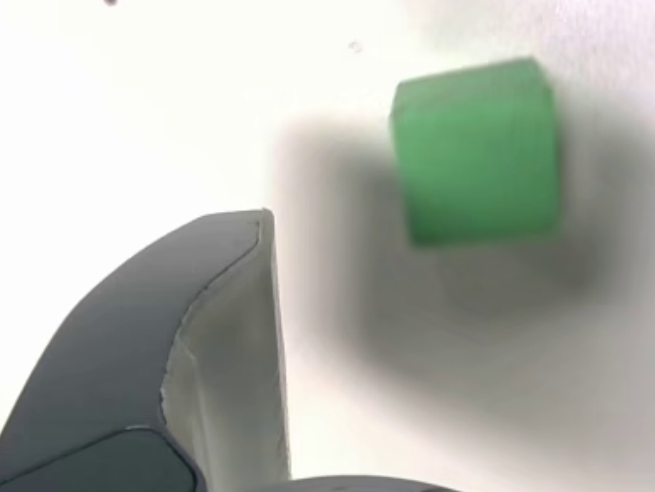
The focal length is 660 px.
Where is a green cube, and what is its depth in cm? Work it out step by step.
Position in the image: (477, 152)
Edge pixels: (398, 165), (559, 142)
Span in pixels = sqrt((559 - 398)^2 + (165 - 142)^2) = 163 px
Real span ≈ 4.0 cm
Depth = focal length * real span / span in pixels = 660 * 4.0 / 163 = 16.2 cm
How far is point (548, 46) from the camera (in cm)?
18.9
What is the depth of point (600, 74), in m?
0.190
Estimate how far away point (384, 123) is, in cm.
21.0
